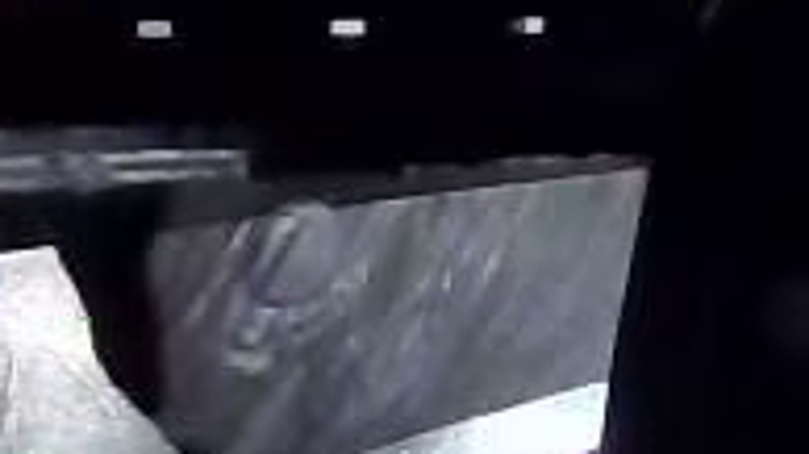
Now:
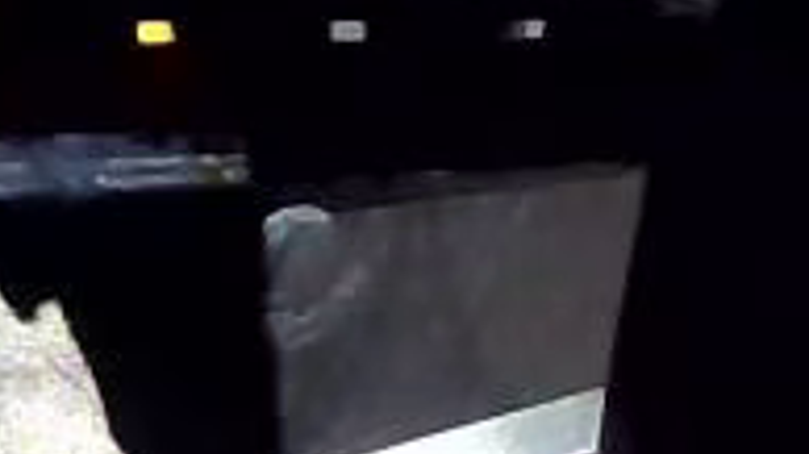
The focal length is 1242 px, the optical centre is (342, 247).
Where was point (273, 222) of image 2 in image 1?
moved
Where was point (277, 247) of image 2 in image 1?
moved
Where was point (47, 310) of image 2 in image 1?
moved
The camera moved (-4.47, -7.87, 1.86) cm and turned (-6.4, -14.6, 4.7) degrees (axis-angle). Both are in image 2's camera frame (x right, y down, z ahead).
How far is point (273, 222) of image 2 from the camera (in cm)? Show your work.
In image 1: it moved, so can't triangulate
Depth by eye ≈ 8.7 cm
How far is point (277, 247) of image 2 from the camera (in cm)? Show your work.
In image 1: it moved, so can't triangulate
Depth by eye ≈ 8.7 cm
